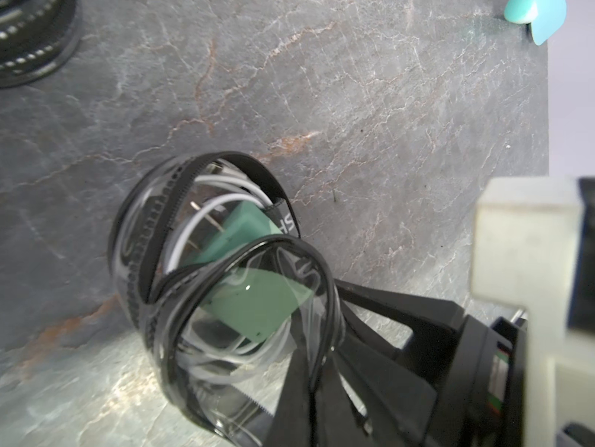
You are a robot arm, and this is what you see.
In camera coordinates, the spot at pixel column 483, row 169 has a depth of 29.9cm.
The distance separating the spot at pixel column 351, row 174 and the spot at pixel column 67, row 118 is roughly 15.6cm.
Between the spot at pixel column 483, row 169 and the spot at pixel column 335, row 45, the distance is 24.5cm.
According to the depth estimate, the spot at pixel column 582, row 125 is 40.0cm from the camera.
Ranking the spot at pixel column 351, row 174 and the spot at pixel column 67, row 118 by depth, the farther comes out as the spot at pixel column 351, row 174.
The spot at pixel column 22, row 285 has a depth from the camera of 10.0cm.
